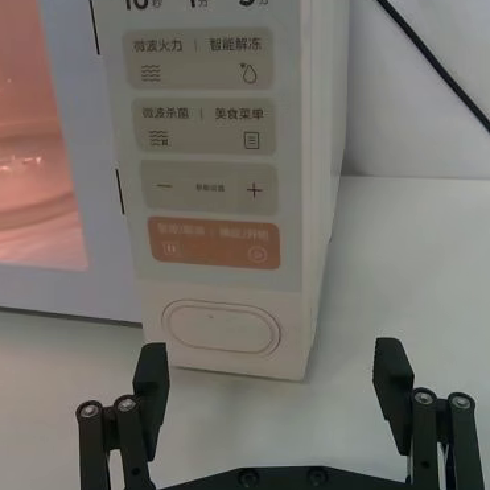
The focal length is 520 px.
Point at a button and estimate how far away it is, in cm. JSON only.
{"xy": [222, 329], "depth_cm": 24.7}
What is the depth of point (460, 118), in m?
0.477
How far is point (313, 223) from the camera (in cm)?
23.0
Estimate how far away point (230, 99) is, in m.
0.200
